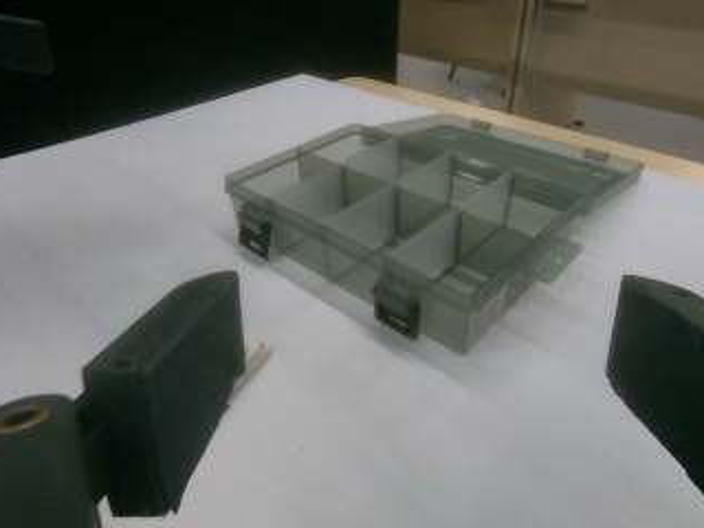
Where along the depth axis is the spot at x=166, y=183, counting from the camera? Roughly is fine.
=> Approximately 42 centimeters
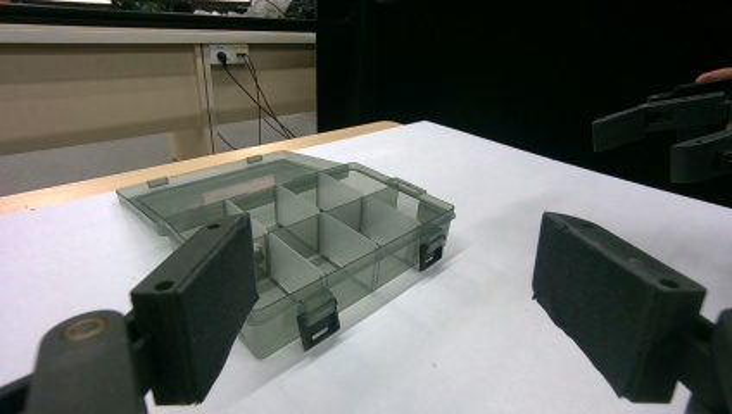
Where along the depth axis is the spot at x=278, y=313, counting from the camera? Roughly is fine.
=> Approximately 21 centimeters
